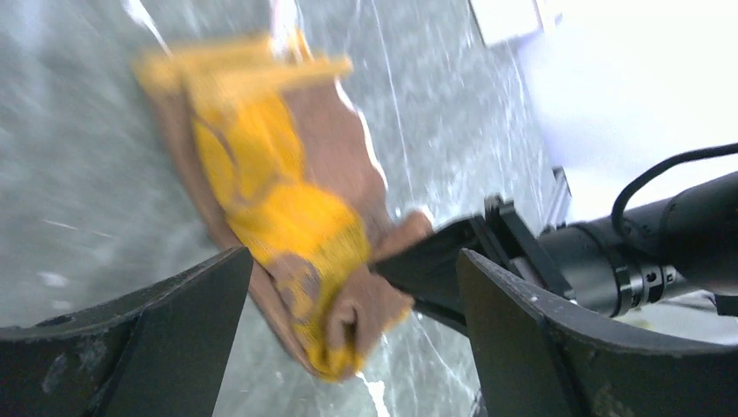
how far is the towel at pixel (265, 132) off the gripper centerline, left or right? (in mm) A rough figure will do. left by 52
Is the gripper going to be short of the towel even after moving 41 millimetres in the direction it points? Answer yes or no. Yes.
